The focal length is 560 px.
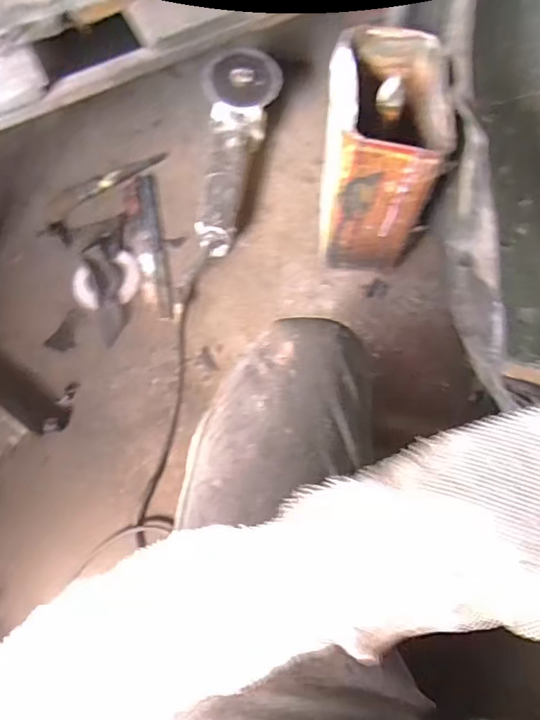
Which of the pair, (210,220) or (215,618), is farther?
(210,220)

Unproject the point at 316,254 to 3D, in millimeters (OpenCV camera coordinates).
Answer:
(65, -148, 787)

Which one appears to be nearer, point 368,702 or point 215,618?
point 215,618

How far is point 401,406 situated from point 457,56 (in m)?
0.430

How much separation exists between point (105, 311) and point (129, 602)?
19.17 inches

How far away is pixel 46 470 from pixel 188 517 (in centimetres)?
33.8

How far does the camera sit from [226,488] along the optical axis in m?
0.422

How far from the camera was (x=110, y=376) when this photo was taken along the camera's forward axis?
728mm

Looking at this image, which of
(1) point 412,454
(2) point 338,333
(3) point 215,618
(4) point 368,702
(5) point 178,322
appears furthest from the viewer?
(5) point 178,322

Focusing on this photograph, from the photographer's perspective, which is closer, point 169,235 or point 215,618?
point 215,618

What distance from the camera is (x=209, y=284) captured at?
78.2 cm

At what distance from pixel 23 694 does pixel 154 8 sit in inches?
25.75

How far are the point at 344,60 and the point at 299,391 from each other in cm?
39.0

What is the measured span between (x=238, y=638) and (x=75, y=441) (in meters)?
0.420

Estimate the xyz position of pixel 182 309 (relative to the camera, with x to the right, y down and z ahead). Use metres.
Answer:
(-0.117, -0.068, 0.752)

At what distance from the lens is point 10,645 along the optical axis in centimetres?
32.5

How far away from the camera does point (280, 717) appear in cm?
36.8

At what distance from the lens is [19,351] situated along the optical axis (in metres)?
0.742

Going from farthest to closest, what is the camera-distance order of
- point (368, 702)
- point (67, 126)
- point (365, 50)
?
point (67, 126)
point (365, 50)
point (368, 702)

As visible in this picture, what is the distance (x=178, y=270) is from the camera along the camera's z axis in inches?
30.72

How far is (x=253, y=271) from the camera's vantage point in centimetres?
79.1

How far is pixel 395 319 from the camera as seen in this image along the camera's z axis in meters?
0.760

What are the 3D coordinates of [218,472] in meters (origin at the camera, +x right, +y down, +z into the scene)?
(-0.040, 0.086, 0.431)
